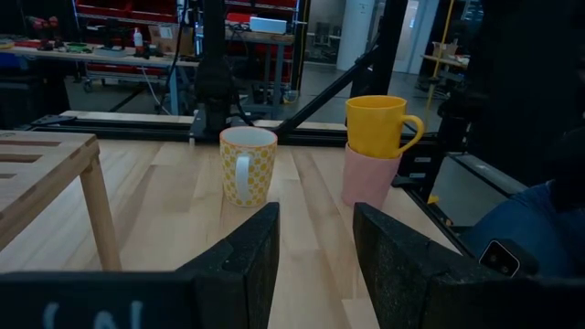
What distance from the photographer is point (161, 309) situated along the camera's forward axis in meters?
0.04

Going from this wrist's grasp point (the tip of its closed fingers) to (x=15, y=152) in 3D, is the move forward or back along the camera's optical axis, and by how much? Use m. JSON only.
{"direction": "forward", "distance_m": 0.089}

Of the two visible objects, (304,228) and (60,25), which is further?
(60,25)

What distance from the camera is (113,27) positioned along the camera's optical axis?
2887mm

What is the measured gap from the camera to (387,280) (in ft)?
0.26

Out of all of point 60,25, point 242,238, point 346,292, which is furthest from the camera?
point 60,25

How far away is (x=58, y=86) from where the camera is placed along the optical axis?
99.28 inches

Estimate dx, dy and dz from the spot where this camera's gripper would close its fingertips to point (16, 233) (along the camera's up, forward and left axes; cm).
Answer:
(-1.6, 4.4, 15.6)

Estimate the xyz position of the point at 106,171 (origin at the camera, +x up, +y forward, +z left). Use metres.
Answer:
(-0.007, 0.515, 0.330)

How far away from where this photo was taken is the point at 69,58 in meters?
2.31

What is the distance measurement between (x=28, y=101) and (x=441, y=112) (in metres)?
2.79

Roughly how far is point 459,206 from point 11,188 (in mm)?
2477

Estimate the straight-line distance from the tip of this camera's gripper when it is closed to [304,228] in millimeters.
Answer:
328

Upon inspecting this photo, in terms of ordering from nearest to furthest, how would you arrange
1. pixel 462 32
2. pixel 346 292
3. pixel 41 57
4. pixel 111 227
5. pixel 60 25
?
pixel 111 227
pixel 346 292
pixel 41 57
pixel 60 25
pixel 462 32

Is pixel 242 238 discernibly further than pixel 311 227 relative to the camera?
No

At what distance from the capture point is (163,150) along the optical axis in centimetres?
61.4

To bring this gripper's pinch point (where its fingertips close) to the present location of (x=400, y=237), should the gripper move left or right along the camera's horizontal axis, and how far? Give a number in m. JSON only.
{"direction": "right", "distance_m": 0.018}

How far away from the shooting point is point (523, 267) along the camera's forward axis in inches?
12.69

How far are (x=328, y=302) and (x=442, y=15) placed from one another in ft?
19.09

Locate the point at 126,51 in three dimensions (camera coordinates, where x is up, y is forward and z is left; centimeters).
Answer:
(105.2, 266.1, 152.5)

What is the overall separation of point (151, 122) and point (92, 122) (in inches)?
4.86

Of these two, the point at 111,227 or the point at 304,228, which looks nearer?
the point at 111,227

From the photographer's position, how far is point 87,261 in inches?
13.12

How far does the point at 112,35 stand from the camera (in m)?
2.83

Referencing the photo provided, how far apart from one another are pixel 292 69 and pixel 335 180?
10.839 feet

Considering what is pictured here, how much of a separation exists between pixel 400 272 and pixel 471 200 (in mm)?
2610

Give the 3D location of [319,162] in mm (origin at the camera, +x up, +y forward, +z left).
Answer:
(11, 639, -54)
